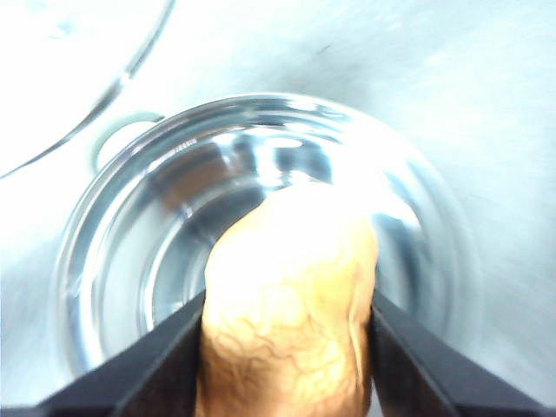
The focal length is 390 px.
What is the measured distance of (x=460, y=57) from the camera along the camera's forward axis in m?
0.440

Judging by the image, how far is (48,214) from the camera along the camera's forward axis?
39.3 centimetres

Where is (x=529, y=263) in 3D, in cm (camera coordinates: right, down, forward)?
(22.0, 5.1, 35.7)

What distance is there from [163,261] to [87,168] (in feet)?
0.526

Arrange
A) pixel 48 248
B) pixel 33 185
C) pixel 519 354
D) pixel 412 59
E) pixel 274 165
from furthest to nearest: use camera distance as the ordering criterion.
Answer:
pixel 412 59
pixel 33 185
pixel 48 248
pixel 519 354
pixel 274 165

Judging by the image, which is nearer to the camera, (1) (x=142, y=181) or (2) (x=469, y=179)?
(1) (x=142, y=181)

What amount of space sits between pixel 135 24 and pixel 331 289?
0.494m

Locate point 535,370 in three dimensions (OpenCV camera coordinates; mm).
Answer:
(207, 135, 326)

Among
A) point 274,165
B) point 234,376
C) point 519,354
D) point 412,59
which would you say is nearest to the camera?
point 234,376

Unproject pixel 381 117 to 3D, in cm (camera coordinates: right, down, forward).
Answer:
(10.2, -9.5, 41.7)

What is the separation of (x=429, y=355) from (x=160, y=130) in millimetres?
234

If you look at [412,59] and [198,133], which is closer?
[198,133]

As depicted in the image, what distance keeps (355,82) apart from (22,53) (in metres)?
0.395

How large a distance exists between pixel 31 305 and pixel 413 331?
378 millimetres

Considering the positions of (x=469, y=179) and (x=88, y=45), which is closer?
(x=469, y=179)

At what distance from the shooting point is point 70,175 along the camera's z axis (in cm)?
40.6

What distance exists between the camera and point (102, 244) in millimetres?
267

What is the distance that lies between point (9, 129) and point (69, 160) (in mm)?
86

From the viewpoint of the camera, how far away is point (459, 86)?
42.7 cm

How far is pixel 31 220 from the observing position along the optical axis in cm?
39.1

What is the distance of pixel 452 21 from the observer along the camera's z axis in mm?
458

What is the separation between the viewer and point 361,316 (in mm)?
98

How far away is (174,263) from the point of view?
32.5cm
